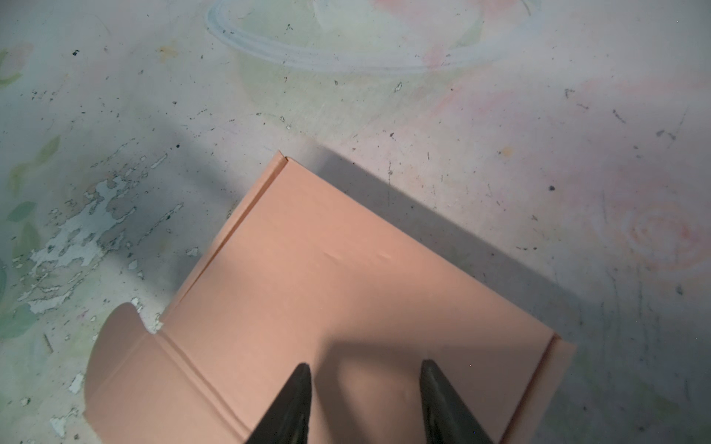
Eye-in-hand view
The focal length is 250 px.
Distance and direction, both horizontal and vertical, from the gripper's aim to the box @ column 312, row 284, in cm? left 2.1 and up 1.7
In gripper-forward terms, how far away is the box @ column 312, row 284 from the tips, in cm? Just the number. 2.9
